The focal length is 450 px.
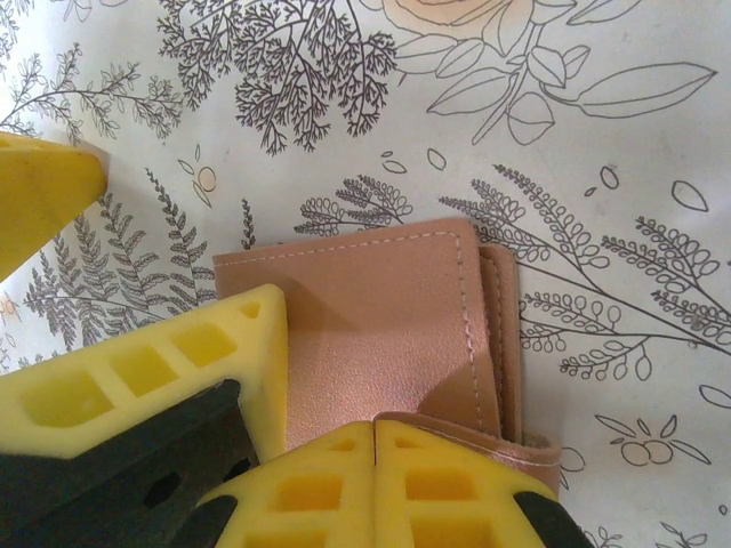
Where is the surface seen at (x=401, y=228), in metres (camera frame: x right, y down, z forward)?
(0.007, -0.010, 0.098)

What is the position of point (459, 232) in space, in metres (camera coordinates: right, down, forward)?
(0.019, -0.009, 0.093)

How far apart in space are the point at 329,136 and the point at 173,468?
0.08 meters

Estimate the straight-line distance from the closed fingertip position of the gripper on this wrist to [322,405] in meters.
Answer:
0.03

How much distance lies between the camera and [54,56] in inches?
6.29

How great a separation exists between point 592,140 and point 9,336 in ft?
0.85

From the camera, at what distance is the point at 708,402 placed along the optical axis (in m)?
0.08

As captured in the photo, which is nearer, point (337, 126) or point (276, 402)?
point (276, 402)

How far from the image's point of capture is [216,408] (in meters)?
0.07

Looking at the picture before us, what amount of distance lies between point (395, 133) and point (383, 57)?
1.7 cm

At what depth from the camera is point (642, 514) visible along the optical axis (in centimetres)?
9.0

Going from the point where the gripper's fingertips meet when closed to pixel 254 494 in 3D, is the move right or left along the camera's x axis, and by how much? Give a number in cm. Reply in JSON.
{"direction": "left", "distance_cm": 1.8}

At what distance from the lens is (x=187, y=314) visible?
0.09 m

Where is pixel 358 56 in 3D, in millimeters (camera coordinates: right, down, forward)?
(-3, -51, 103)

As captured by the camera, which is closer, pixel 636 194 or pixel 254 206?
pixel 636 194

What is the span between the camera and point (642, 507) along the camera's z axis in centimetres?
9.0

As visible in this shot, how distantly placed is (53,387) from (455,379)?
74mm

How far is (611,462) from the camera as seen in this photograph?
0.09 m

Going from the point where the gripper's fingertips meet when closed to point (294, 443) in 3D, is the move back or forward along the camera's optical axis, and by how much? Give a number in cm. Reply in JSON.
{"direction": "forward", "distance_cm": 2.7}

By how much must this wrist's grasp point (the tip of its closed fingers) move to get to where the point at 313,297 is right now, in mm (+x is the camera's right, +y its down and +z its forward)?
(-15, -30, 17)

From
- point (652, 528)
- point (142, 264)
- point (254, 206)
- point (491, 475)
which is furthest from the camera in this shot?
point (142, 264)

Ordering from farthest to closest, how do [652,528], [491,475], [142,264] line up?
[142,264] → [652,528] → [491,475]

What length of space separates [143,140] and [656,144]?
142 mm

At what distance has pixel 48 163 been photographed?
142 mm

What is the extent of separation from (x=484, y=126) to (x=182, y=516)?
9.1 cm

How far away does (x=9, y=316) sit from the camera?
0.21 meters
